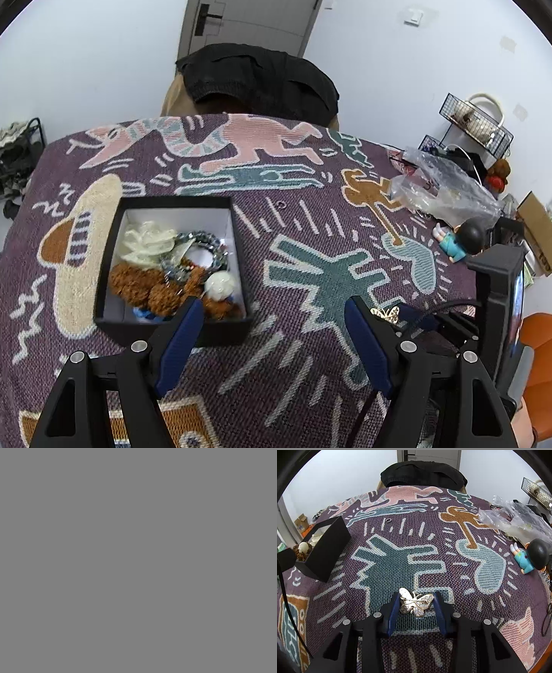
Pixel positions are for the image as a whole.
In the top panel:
Query: The white round bead at 219,283 is how far from the camera? A rough figure will do.
Result: About 13 centimeters
Query: The black box at 136,332 is how far from the camera? A rough figure will do.
Result: About 12 centimeters
Query: Point 343,177 is how far from the camera? A rough figure will do.
Result: About 41 centimeters
Query: Point 263,273 is how far from the camera? A rough figure will do.
Result: About 23 centimeters
Query: Point 258,255 is how far from the camera? A rough figure will do.
Result: About 24 centimeters
